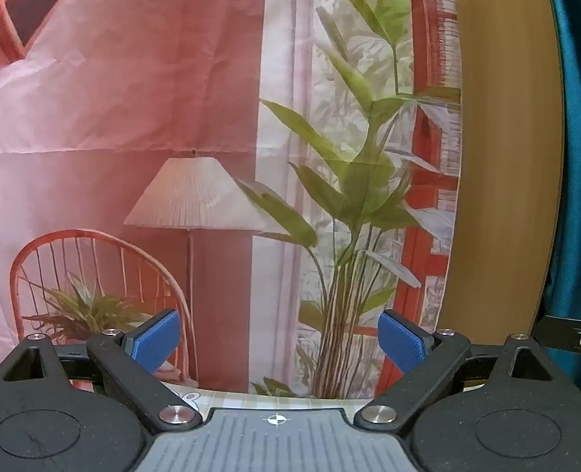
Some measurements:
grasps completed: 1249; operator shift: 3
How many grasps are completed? 1249 grasps have been completed.
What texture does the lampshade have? Vertical pleats
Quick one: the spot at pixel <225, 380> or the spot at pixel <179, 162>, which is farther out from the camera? The spot at pixel <225, 380>
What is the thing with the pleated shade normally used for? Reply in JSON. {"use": "lighting a room"}
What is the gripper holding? Nothing
